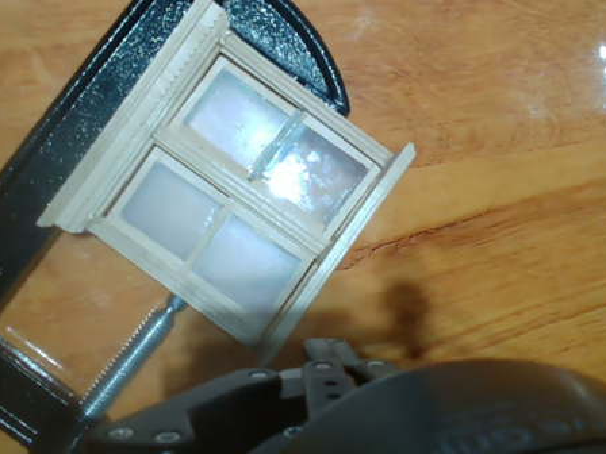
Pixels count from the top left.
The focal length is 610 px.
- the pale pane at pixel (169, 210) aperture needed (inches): 1.8
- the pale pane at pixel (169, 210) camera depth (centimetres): 35.1
